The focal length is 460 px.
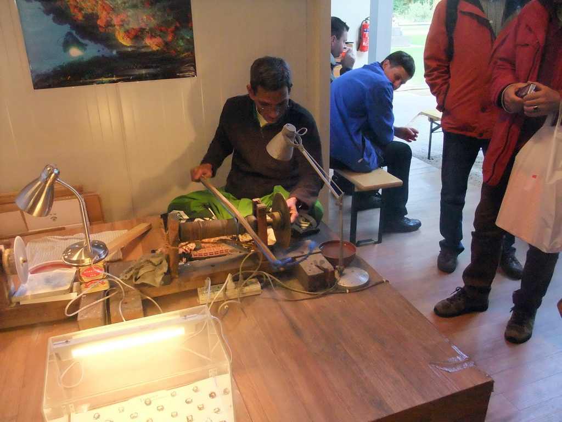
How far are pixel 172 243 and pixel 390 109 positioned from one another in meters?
1.98

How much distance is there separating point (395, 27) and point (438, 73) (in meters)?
6.20

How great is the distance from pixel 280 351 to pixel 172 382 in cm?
31

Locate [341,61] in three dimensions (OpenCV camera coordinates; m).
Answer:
(0.62, -1.53, 4.69)

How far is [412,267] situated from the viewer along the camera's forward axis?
107 inches

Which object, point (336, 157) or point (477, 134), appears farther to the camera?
point (336, 157)

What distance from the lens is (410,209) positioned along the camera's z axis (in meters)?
3.55

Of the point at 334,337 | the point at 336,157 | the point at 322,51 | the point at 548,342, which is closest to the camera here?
the point at 334,337

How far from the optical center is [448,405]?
1.12m

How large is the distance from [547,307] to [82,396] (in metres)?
2.19

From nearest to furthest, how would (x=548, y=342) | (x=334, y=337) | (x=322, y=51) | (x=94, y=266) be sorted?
(x=334, y=337)
(x=94, y=266)
(x=548, y=342)
(x=322, y=51)

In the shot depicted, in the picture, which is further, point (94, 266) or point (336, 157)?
point (336, 157)

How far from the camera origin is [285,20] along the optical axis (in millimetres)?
2443

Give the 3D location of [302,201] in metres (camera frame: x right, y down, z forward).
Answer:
(0.09, -0.04, 1.92)

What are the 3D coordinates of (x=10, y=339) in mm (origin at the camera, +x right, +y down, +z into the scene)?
(-813, 387, 1376)

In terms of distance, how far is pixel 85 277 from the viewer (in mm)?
1535

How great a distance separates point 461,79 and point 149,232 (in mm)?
1624

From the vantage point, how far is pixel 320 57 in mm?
2518

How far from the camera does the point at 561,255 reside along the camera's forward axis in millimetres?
2852

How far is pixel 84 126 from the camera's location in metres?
2.29

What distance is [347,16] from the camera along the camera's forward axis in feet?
22.7

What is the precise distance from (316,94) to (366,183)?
604mm

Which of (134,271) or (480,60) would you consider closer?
(134,271)
